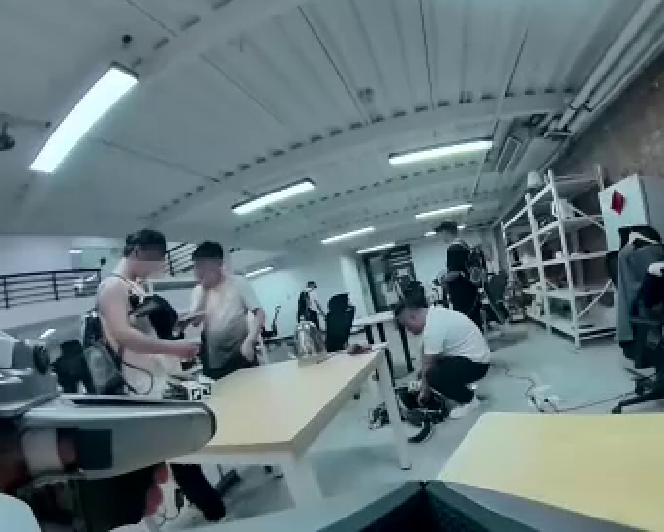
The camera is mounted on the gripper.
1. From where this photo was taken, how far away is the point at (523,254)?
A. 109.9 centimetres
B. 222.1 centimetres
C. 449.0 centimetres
C
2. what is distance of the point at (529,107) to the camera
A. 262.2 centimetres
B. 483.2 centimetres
A
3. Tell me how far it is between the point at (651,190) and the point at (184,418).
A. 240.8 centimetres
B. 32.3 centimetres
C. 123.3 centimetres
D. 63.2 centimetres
A
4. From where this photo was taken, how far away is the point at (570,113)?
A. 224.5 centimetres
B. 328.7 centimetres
A
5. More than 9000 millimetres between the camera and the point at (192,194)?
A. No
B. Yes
A
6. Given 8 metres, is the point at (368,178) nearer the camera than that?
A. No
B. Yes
B
